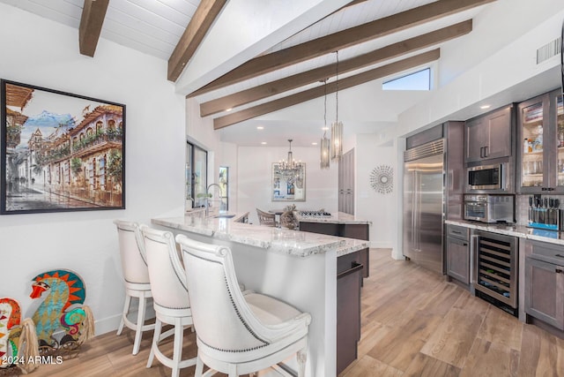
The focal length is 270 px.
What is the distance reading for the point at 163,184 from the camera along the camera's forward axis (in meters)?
2.79

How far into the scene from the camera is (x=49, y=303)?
2.12 m

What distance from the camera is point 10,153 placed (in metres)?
1.97

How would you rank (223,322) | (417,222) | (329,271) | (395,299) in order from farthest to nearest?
1. (417,222)
2. (395,299)
3. (329,271)
4. (223,322)

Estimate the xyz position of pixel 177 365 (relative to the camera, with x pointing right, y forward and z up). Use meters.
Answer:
(-0.62, 1.61, -1.05)

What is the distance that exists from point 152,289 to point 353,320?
4.60 feet

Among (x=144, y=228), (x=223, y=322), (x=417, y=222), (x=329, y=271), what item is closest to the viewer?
(x=223, y=322)

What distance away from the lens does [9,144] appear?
77.2 inches

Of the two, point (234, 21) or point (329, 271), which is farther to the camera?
point (234, 21)

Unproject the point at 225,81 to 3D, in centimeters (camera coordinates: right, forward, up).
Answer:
(-61, 291, 115)

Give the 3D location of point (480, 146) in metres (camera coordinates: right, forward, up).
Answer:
(2.69, 3.65, 0.57)

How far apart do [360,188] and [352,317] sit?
471 cm

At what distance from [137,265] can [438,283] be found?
389cm

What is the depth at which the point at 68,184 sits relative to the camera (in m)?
2.23

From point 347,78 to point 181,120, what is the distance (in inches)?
119

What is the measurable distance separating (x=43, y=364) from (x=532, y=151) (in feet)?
16.3

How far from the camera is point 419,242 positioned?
4629mm

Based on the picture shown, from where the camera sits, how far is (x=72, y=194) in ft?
7.40

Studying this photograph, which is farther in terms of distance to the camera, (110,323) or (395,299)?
(395,299)

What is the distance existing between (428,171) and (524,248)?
6.14ft

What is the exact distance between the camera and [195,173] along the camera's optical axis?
4957mm

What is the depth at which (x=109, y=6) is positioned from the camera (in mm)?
1986

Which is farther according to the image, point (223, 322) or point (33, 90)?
point (33, 90)
